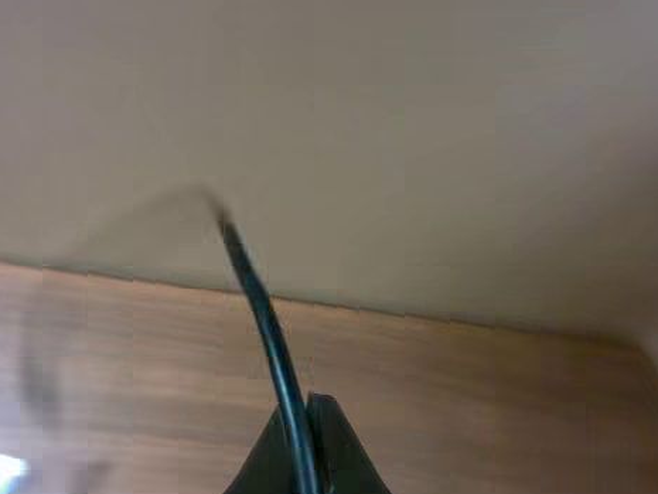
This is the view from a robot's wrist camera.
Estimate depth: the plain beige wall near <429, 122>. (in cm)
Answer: 50.1
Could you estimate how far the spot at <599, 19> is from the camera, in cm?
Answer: 41.9
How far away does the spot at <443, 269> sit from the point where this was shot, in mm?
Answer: 683
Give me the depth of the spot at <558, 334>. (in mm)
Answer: 801
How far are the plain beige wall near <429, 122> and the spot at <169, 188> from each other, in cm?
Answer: 32.7
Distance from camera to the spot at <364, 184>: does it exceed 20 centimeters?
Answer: Yes.
